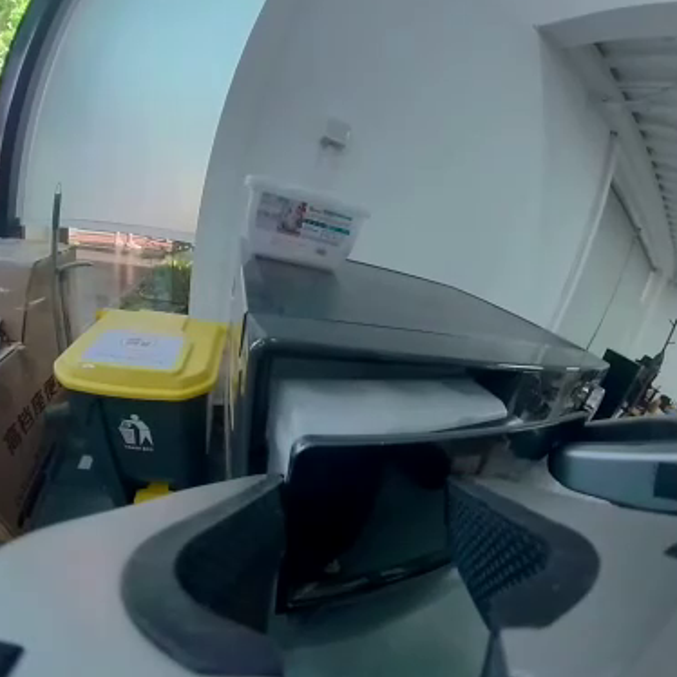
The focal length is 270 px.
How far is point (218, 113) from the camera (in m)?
0.781
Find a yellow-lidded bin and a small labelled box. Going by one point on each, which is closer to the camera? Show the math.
Yellow-lidded bin: at (140, 359), depth ≈ 48.7 cm
Small labelled box: at (303, 225), depth ≈ 31.8 cm
Compare the depths: 31.8 < 48.7
Closer: small labelled box
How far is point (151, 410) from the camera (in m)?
0.492
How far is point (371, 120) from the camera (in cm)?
79.0
